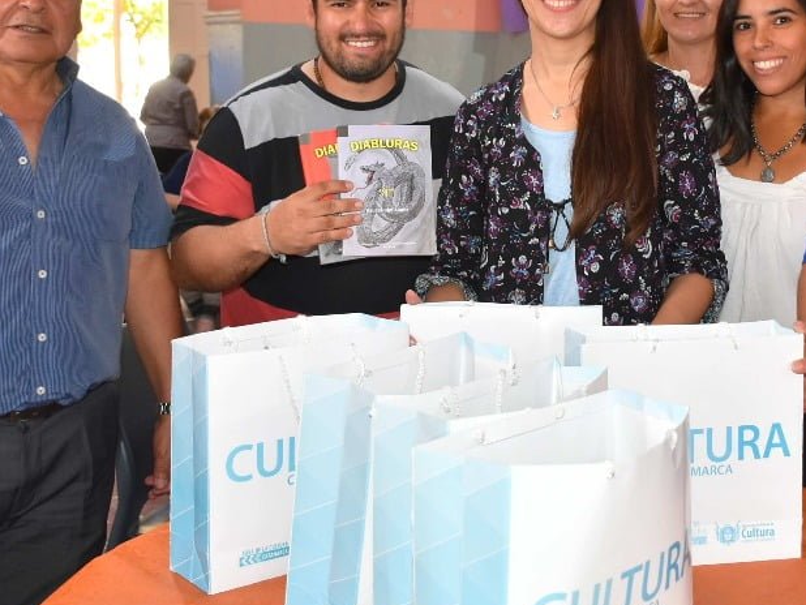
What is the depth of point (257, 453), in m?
1.47
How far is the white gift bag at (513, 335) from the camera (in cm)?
164.2
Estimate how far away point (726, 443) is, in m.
1.56
